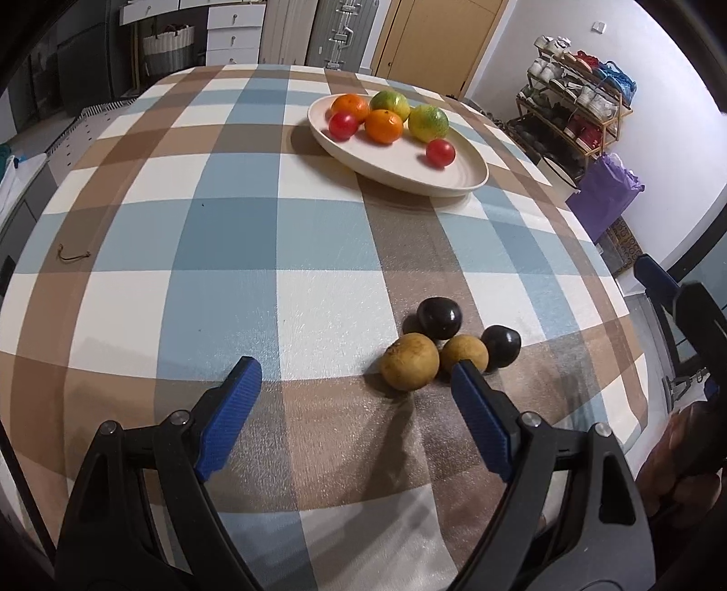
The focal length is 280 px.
From the camera's viewpoint, the closer of the spot at pixel <209, 186> and the spot at pixel <520, 407> is the spot at pixel <520, 407>.
From the lens, the spot at pixel <170, 358> is about 4.6 inches away.
Along the camera's viewing axis, the spot at pixel <434, 255> is 8.0 inches out.
Looking at the spot at pixel <299, 204> and the spot at pixel <247, 507>, what sits nearer the lens is the spot at pixel <247, 507>.
The distance from the camera to the spot at pixel <386, 175> comes out to 8.0 inches.
